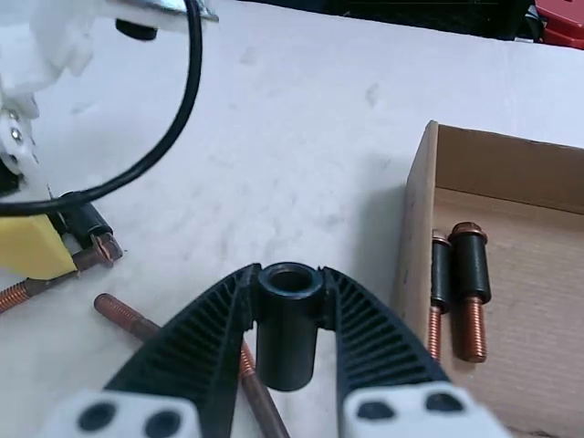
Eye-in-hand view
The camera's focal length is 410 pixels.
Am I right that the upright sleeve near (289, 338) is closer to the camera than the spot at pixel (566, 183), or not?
Yes.
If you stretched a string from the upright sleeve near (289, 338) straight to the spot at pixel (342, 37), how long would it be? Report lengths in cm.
They're about 34.3cm apart.
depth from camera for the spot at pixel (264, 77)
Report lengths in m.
The depth is 0.343m.
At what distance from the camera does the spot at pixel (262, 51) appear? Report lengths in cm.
Around 36.9cm.
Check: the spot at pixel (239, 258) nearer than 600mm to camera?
Yes.
